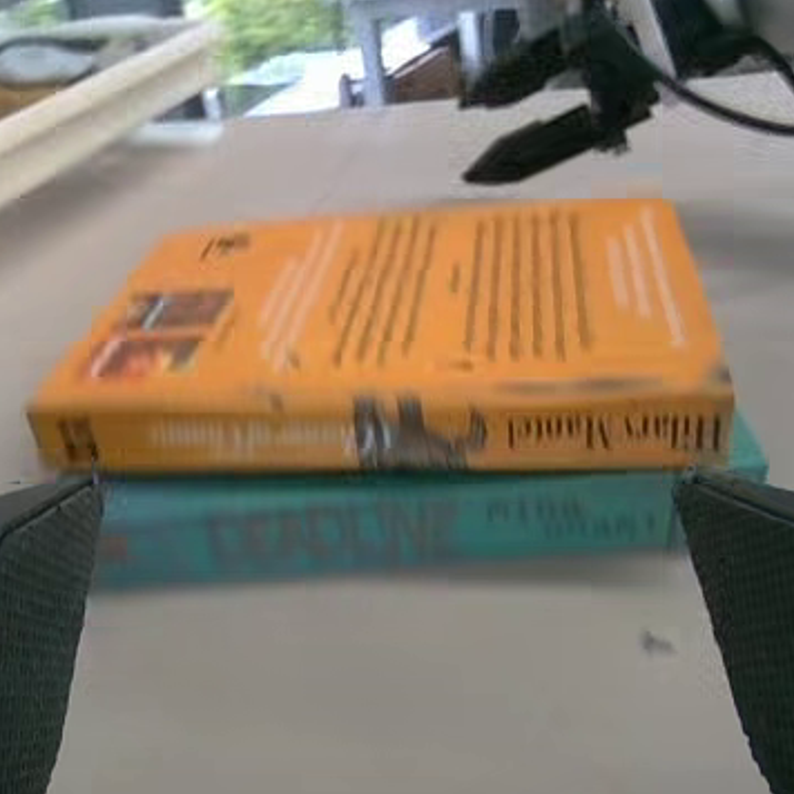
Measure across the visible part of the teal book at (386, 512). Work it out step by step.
Real size ≈ 3.1 cm
Edges: (385, 475), (389, 566)
Size in the image = sqrt((389 - 385)^2 + (566 - 475)^2) = 91 px
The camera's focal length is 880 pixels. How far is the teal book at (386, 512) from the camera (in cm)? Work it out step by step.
Depth = focal length * real size / size in the image = 880 * 3.1 / 91 = 30.0 cm
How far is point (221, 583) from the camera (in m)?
0.305
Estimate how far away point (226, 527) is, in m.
0.297
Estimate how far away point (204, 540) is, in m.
0.300
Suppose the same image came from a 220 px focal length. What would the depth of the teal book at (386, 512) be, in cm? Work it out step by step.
Depth = focal length * real size / size in the image = 220 * 3.1 / 91 = 7.5 cm
